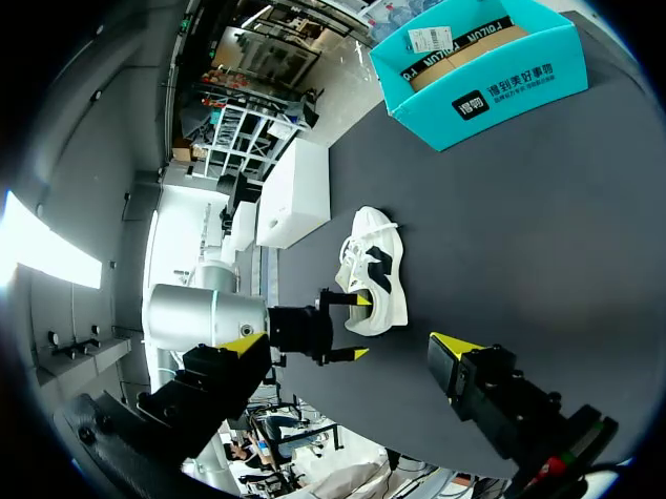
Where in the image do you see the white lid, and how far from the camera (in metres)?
(297, 191), 0.654 metres

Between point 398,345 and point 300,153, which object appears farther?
point 300,153

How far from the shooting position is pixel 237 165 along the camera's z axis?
15.028ft

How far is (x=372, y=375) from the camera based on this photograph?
47.5 cm

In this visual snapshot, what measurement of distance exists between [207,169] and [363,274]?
204.85 inches

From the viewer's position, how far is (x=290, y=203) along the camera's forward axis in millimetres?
642

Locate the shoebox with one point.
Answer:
(482, 60)

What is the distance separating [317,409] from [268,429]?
227.0cm

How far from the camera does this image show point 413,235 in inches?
17.21

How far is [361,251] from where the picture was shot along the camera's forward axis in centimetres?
44.8

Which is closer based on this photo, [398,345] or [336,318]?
[398,345]

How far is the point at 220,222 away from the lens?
4.451m

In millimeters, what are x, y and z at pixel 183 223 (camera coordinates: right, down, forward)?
(-3305, -596, 4026)

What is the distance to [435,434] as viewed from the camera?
295 millimetres

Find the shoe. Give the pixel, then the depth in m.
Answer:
[374, 276], 0.418 m

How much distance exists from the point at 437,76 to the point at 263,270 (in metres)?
1.318

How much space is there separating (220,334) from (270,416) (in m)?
2.889

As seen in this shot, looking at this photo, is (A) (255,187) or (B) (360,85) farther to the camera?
(A) (255,187)

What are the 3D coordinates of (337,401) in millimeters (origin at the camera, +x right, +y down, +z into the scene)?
(6, 474, 570)

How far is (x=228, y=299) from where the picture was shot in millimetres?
277
